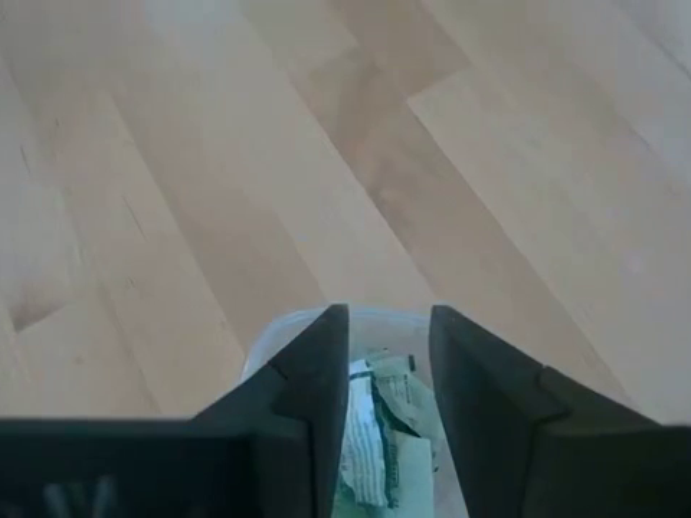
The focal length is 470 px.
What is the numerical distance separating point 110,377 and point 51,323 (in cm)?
4.2

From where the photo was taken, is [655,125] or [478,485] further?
[655,125]

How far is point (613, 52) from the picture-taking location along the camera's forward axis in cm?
25.9

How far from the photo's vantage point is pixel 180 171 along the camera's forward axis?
245 millimetres

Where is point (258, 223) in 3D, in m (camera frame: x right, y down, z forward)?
(-0.044, -0.018, 0.234)

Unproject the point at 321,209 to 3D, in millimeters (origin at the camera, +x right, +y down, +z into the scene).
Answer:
(-12, -25, 235)

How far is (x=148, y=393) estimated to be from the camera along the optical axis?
0.687 ft

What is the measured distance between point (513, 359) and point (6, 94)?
314mm

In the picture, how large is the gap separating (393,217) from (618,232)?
10.9cm

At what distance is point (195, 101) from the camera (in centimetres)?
25.9

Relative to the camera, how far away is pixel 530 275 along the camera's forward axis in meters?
0.221

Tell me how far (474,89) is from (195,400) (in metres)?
0.213

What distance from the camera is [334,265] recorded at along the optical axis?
22.6 centimetres

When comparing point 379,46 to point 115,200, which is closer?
point 115,200

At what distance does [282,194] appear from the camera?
0.239 meters

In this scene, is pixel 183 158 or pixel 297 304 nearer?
pixel 297 304

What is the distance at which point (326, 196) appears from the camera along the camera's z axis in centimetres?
23.7
